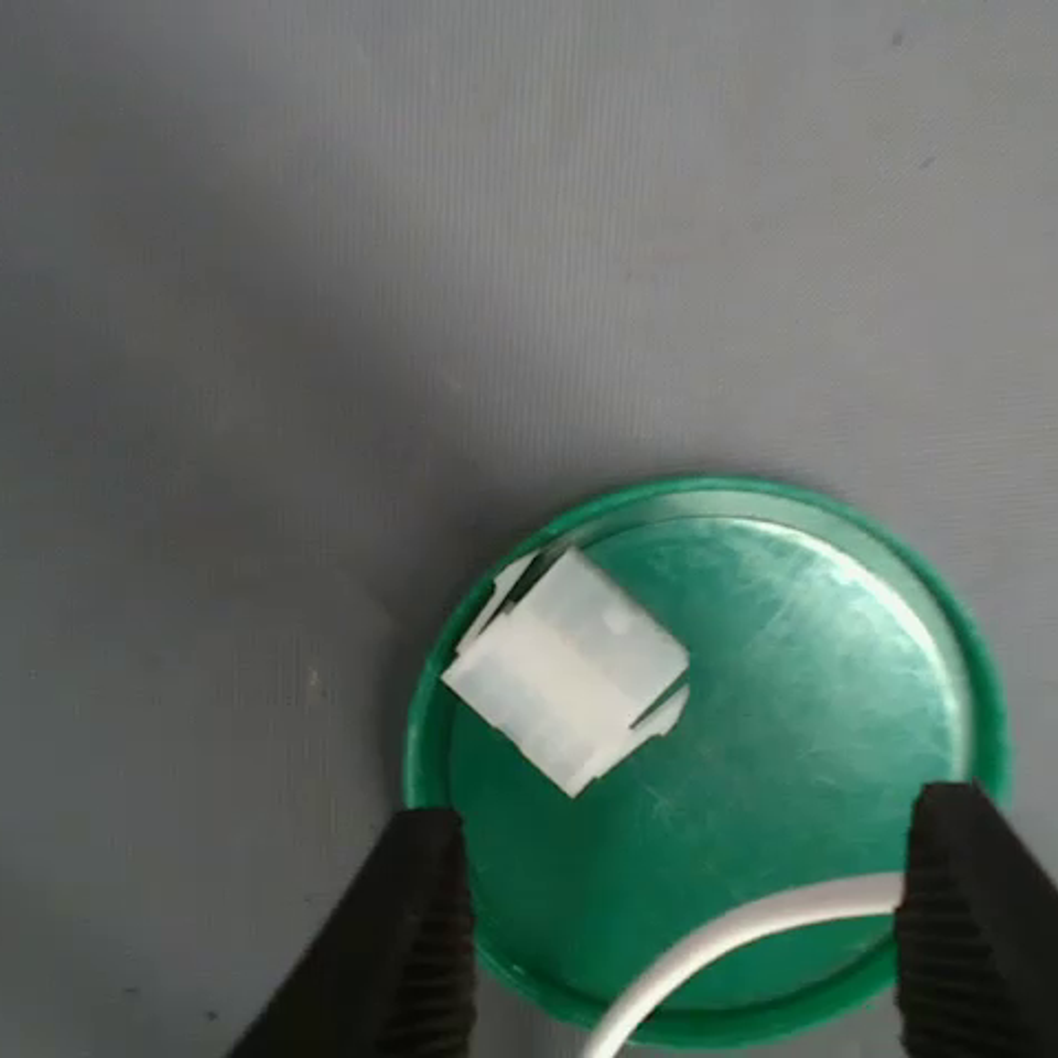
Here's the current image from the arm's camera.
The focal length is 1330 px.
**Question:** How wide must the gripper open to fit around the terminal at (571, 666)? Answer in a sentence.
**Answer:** For the terminal at (571, 666), the width is 3.1 cm.

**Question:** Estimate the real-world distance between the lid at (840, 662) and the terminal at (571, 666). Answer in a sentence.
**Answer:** The estimated distance from the terminal at (571, 666) to the lid at (840, 662) is 4.0 cm.

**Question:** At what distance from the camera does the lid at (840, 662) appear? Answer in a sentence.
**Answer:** The lid at (840, 662) lies at roughly 19.9 cm from the camera.

